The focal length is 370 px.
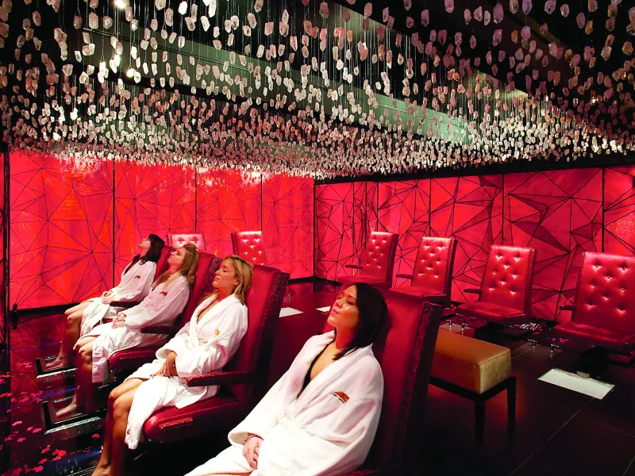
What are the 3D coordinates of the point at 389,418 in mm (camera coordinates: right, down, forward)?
(270, 682, 1405)

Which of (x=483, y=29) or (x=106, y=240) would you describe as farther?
(x=106, y=240)

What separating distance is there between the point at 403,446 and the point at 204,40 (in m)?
3.38

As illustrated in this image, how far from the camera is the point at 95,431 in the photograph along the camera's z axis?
2.60 meters

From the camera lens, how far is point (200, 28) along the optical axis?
3.01m

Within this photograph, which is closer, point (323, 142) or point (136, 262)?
point (136, 262)

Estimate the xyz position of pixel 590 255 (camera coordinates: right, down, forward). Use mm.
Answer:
(2673, 175, 3697)

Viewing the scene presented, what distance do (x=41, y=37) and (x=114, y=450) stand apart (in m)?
2.92

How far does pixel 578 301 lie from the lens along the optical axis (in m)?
3.63

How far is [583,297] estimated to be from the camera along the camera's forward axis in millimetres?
3608

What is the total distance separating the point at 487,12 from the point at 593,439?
2732mm

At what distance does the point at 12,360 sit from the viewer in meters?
3.90

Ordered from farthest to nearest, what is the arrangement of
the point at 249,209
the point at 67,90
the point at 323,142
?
the point at 249,209 > the point at 323,142 > the point at 67,90

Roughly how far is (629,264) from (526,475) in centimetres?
236

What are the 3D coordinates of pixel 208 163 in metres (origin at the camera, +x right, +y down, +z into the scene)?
(-2.17, -1.49, 7.29)

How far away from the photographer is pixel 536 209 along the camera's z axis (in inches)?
228

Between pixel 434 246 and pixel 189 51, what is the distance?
345 centimetres

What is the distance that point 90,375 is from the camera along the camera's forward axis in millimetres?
2856

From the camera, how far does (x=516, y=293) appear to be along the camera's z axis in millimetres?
3925

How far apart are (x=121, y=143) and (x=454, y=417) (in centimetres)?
590

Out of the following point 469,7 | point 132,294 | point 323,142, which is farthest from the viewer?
point 323,142

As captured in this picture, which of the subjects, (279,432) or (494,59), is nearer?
(279,432)

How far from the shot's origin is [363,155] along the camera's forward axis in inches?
251
